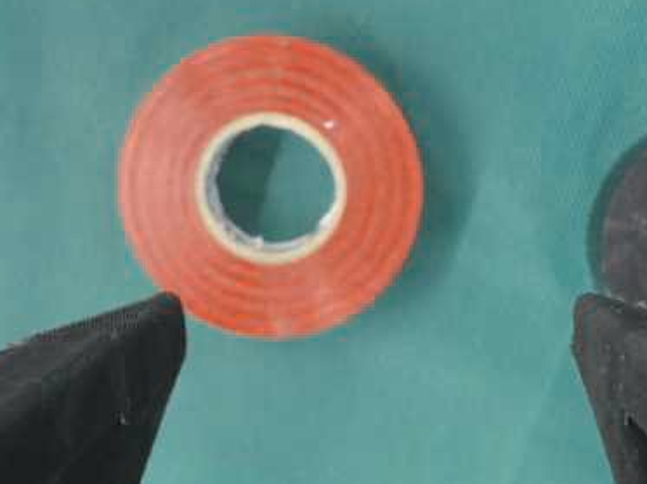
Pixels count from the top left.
<question>Width across the orange tape seen at [382, 214], please. Answer in millimetres. Return JSON.</question>
<answer>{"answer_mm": 72}</answer>
<question>Based on this photo, what's the distance between the orange tape seen at [382, 214] and the black tape seen at [637, 233]? Answer in millimetres. Return JSON.</question>
<answer>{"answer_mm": 62}</answer>
<question>How much distance separates the camera from the black tape seen at [637, 233]? Answer in millimetres. Return JSON.</question>
<answer>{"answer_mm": 272}</answer>
